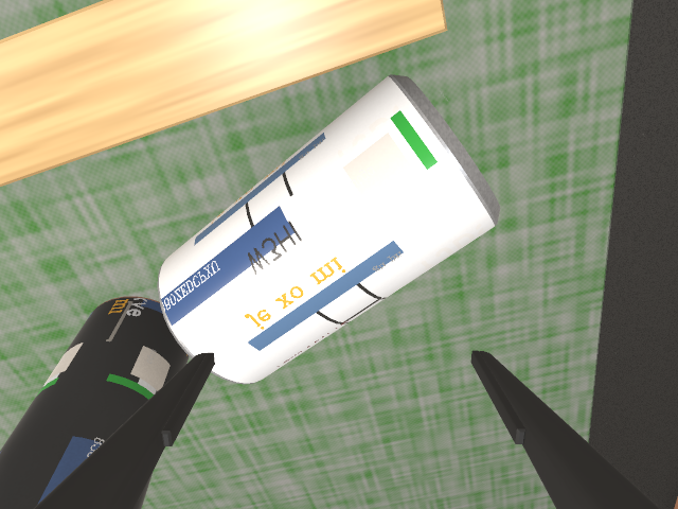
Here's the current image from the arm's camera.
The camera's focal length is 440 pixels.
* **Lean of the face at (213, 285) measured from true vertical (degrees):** 48 degrees
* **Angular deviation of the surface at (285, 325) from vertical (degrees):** 84 degrees
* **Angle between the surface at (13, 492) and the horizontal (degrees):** 90 degrees
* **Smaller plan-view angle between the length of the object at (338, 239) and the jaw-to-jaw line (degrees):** 38 degrees
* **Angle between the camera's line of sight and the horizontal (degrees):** 59 degrees
